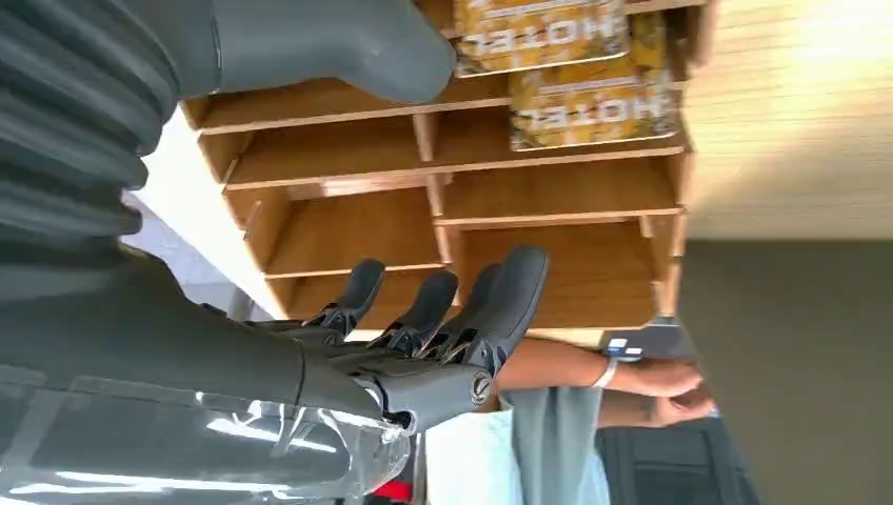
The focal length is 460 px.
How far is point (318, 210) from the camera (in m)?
0.259
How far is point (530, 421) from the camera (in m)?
0.573
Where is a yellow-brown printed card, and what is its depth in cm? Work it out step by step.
Position in the image: (522, 34)
Endpoints: (460, 38), (628, 38)
Size in pixels = 628 − 460 = 168 px
True size ≈ 5.3 cm
Distance = focal length × true size / size in pixels = 460 × 5.3 / 168 = 14.5 cm
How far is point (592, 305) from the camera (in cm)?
21.7
